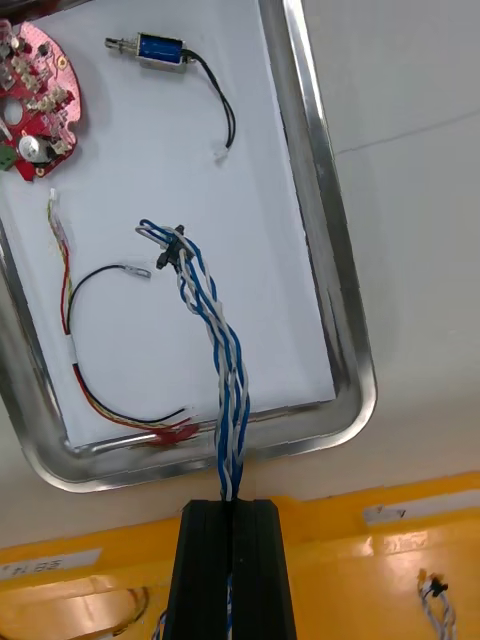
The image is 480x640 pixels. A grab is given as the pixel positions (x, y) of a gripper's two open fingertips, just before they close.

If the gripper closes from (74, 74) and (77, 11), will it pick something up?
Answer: No

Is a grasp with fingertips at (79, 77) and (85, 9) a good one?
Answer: No

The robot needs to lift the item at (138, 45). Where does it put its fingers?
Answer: [[147, 85], [157, 23]]

